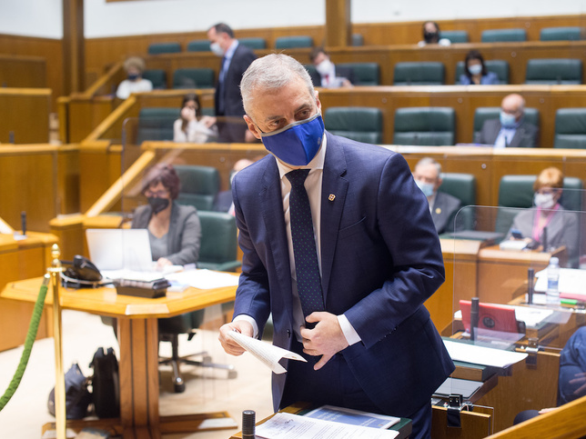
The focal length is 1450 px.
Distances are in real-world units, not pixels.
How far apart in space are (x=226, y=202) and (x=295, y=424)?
6.06 meters

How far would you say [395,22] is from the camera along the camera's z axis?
65.4 ft

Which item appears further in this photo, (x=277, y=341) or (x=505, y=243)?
(x=505, y=243)

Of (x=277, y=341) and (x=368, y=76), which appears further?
(x=368, y=76)

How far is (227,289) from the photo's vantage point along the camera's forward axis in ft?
20.4

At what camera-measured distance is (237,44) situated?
11744mm

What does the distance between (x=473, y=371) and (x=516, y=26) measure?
49.7 ft

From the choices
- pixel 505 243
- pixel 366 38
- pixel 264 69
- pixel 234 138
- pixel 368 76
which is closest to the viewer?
pixel 264 69

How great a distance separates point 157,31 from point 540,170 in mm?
15302

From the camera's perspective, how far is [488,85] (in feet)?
38.2

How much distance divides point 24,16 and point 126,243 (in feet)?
55.3

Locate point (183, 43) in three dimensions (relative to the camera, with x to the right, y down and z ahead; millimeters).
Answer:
(-1572, -2530, 20788)

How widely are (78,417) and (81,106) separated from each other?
11.4 m

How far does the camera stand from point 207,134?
405 inches

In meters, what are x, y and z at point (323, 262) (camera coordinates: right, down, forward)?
(0.06, 0.08, 2.86)

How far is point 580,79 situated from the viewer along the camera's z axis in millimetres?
12731

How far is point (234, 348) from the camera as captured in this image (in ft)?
9.50

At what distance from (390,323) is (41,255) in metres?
6.77

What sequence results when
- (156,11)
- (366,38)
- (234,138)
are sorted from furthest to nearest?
(156,11) > (366,38) > (234,138)

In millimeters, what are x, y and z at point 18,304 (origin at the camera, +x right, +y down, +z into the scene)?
(-1679, 518, 8882)

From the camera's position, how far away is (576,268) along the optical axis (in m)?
4.41

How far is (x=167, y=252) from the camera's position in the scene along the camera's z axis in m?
7.54

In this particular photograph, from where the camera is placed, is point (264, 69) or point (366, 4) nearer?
point (264, 69)
